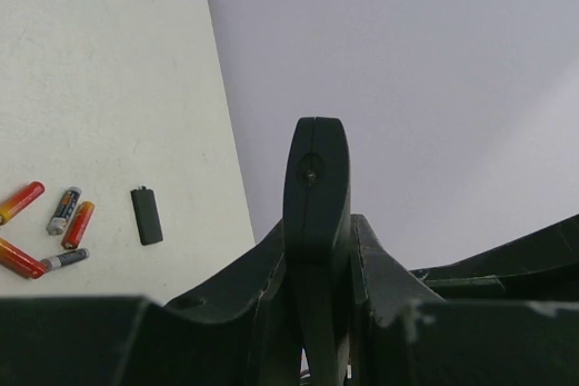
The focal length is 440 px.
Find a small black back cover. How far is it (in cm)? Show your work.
Location: (142, 197)
Edges: (141, 188), (152, 243)
Apparent size = √((152 - 141)² + (243 - 188)²) = 56 px
Physical size ≈ 5.6 cm
Distance from the camera = focal length · physical size / apparent size = 440 · 5.6 / 56 = 44.0 cm
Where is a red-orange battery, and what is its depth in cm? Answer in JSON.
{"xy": [73, 236], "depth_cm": 32.3}
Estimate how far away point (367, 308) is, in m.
0.07
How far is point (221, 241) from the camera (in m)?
0.65
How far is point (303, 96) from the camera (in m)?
0.89
